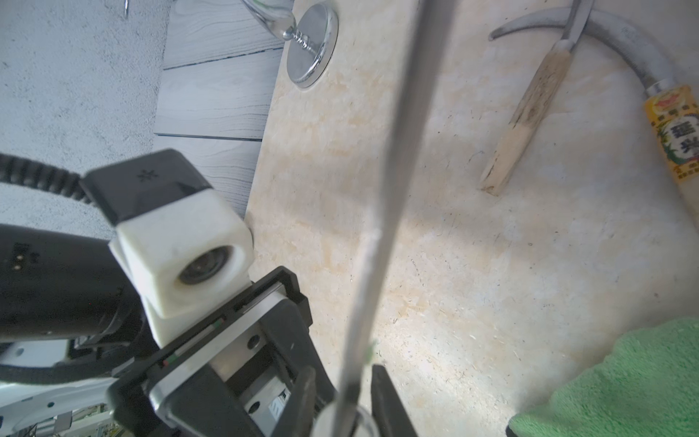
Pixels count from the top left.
> How is the plain handle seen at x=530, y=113 positioned relative to the camera? Give its x, y, z in inches, where the axes are x right, y down, z forward.
(6.7, -4.0, 8.8)
> Relative to the camera, what is the 3D location of the green fuzzy rag? Give three values in inches along the axes x right, y down, z forward.
(7.1, 3.8, 6.0)
